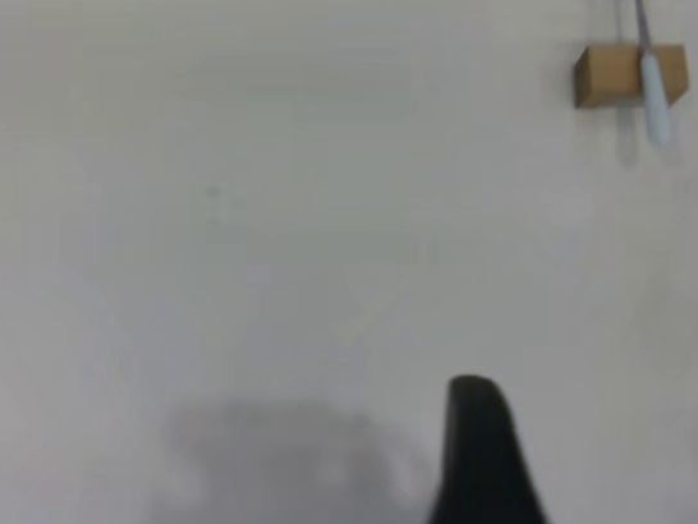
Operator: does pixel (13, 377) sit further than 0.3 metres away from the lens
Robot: yes
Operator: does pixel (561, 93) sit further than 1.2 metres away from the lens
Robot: no
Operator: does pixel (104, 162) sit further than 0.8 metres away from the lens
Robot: no
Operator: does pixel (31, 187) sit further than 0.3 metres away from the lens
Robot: yes
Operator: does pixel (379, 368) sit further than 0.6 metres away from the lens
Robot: no
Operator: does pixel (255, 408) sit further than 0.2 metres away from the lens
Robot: yes
